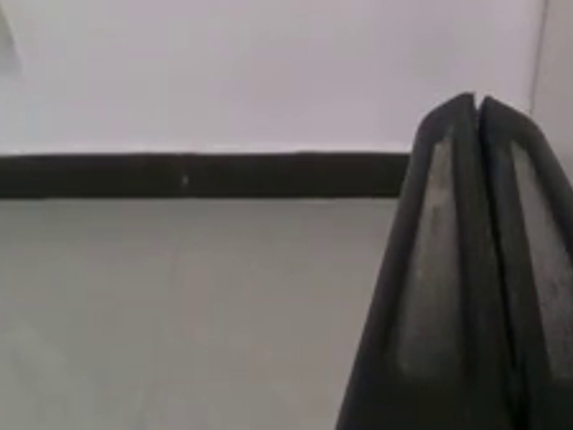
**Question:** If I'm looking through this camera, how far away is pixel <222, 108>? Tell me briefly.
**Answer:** Estimated at 98.3cm.

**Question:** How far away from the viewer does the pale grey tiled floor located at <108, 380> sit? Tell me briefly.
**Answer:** Roughly 94.9cm from the viewpoint.

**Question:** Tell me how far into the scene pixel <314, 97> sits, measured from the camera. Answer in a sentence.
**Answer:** It's about 96.2cm away.

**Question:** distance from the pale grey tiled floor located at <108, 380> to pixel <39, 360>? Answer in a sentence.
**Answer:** I'd say 8.3cm.

